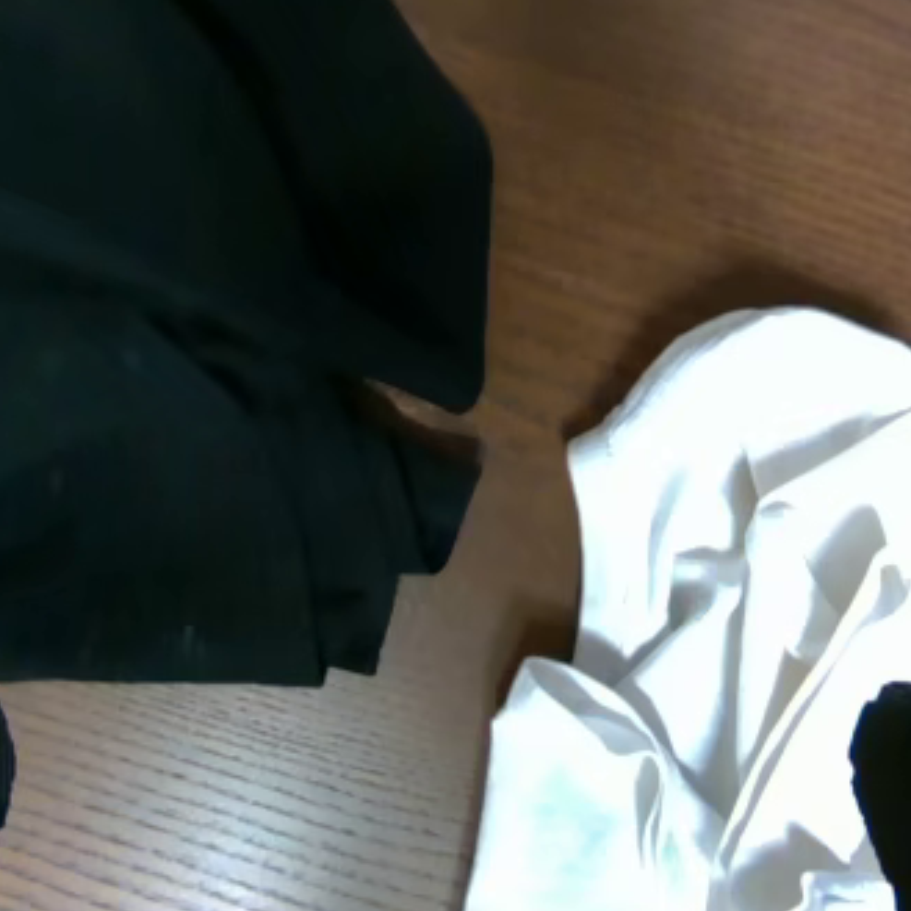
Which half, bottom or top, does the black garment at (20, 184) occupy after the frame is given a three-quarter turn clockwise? bottom
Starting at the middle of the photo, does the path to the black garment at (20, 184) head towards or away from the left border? towards
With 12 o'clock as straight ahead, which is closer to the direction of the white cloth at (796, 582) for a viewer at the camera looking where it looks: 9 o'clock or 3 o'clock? 3 o'clock
